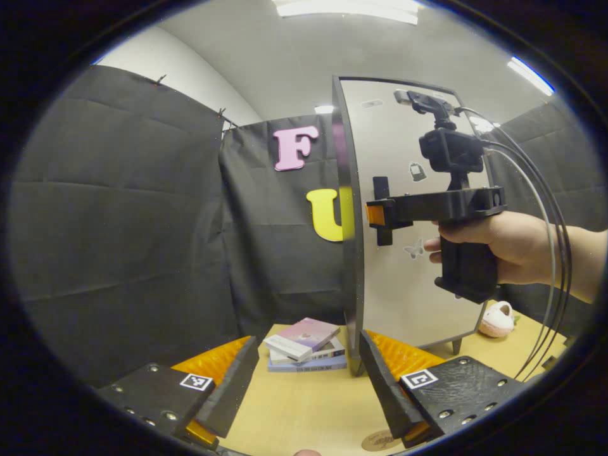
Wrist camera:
how far away is the point at (220, 219) from the camera in this shot
Measure in metres. Round it. 1.07 meters
Is the distance from the camera to the point at (335, 277) smaller than the distance from the camera to the point at (358, 173)? True or false? False
Measured from the camera, is the point at (391, 156) farther than the point at (169, 344)? True or false? False
Tell which is farther away: the point at (378, 329) or the point at (269, 183). The point at (269, 183)
What's the length of the vector from the point at (220, 219) to the point at (378, 329)? Measure in metres. Round it. 0.98 meters
Find the real distance, not the image one, between the point at (391, 156) and the point at (269, 183). Measure in metres. Round it. 0.85 meters
